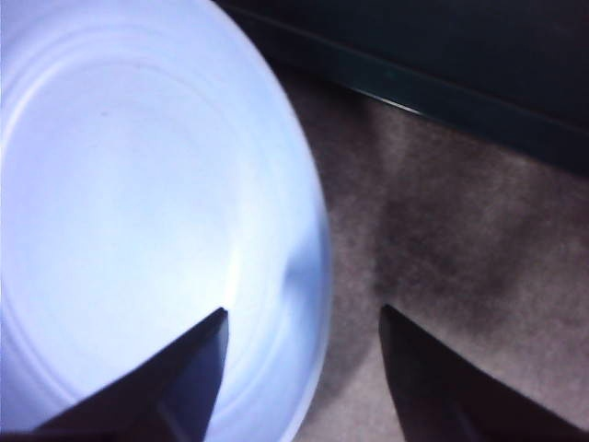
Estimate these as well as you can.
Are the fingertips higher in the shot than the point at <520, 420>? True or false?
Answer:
True.
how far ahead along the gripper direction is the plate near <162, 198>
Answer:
About 4.3 centimetres.
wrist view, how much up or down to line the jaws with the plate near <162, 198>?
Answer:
2.3 centimetres up in the tool frame.
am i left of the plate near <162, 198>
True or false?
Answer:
false
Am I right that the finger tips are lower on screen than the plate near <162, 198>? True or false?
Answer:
True.
